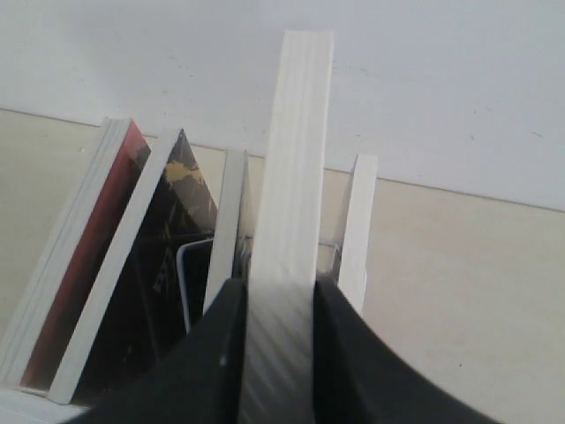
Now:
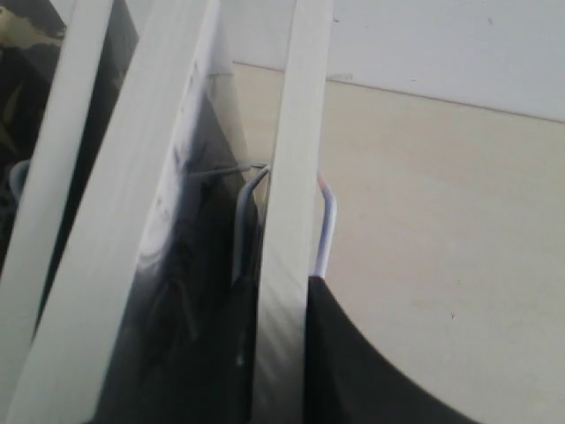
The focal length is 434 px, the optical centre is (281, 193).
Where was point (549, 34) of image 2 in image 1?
[519, 147]
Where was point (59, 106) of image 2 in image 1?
[222, 221]
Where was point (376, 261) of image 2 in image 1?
[396, 319]
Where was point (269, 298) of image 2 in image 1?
moved
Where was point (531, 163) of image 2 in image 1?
[519, 241]
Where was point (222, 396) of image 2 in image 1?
on the gripper
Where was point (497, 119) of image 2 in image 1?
[490, 205]
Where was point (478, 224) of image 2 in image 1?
[478, 290]
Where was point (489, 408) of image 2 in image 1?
out of view
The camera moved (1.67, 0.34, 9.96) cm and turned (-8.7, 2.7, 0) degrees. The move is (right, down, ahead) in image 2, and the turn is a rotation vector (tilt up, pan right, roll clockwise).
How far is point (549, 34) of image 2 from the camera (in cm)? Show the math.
Same point in image 1: (519, 147)
Lens distortion: small
With the camera's turn undone = (519, 147) rotated by (8.7, -2.7, 0) degrees = (499, 81)
Shift in x = 499 - 549 = -50 px
Pixels from centre = 499 - 281 = 218 px
Depth = (focal length * move right - pixels from centre * move ahead) / shift = (434 * 1.67 - 218 * 9.96) / (-50) = (724.78 - 2171.28) / (-50) = -1446.5 / (-50) = 28.9 cm
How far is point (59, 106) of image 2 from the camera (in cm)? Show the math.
Same point in image 1: (222, 221)
Lens distortion: small
With the camera's turn undone = (222, 221) rotated by (8.7, -2.7, 0) degrees = (201, 155)
Shift in x = 201 - 59 = 142 px
Pixels from centre = 201 - 281 = -80 px
Depth = (focal length * move right - pixels from centre * move ahead) / shift = (434 * 1.67 - (-80) * 9.96) / 142 = (724.78 - (-796.8)) / 142 = 1521.58 / 142 = 10.7 cm
